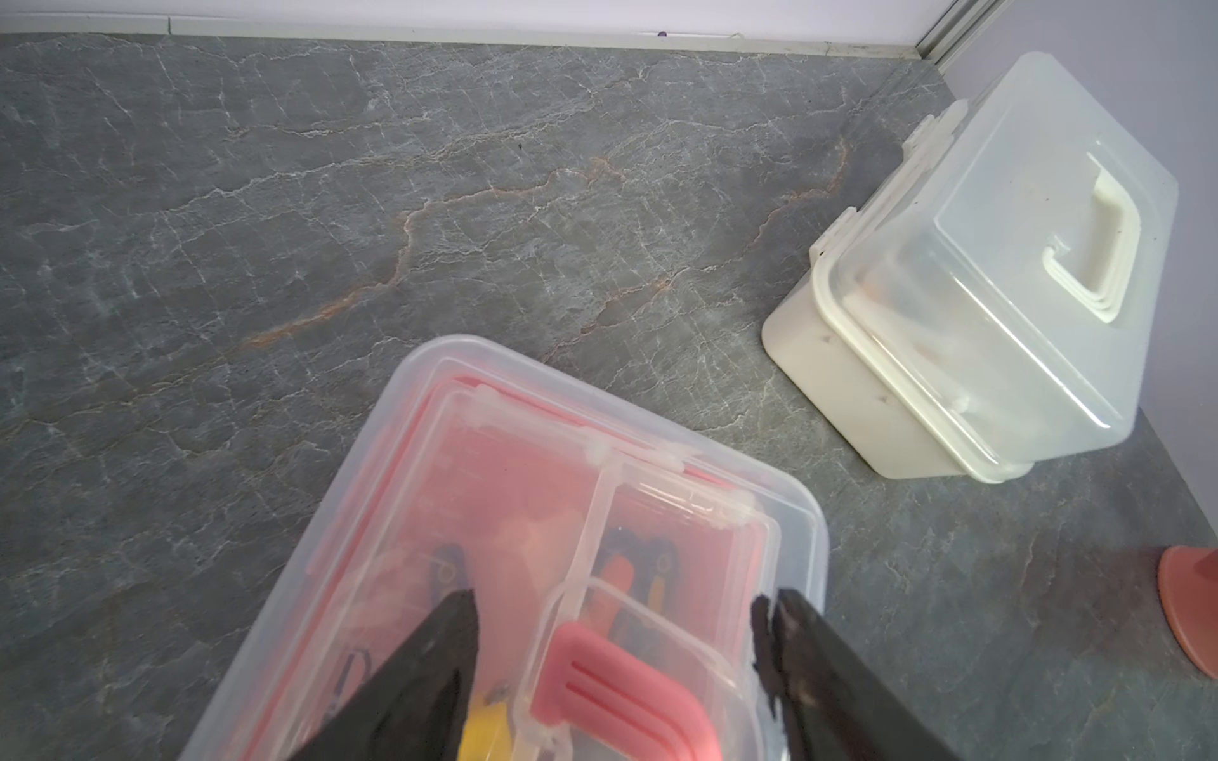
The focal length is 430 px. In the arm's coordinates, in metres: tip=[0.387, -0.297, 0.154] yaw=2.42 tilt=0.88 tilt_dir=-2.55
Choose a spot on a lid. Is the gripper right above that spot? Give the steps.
Lid: pixel (1000, 283)
Going straight down, the gripper lands at: (533, 578)
Offset right in the image: about 0.185 m
Offset up in the image: about 0.119 m
Image right, in the arm's axes = (cos(yaw), sin(yaw)) = (cos(2.42), sin(2.42)) = (-0.751, 0.661)
Image up, in the arm's axes = (-sin(yaw), cos(yaw)) = (-0.661, -0.751)
Move = offset right * image right + offset up * image up = 0.185 * (-0.751, 0.661) + 0.119 * (-0.661, -0.751) = (-0.218, 0.033) m
Target = tip + move = (0.387, -0.297) + (-0.218, 0.033) = (0.169, -0.264) m
Distance to move = sqrt((-0.218)^2 + 0.033^2) = 0.220 m
Lined up (within 0.02 m)? 0.220 >= 0.02, so no
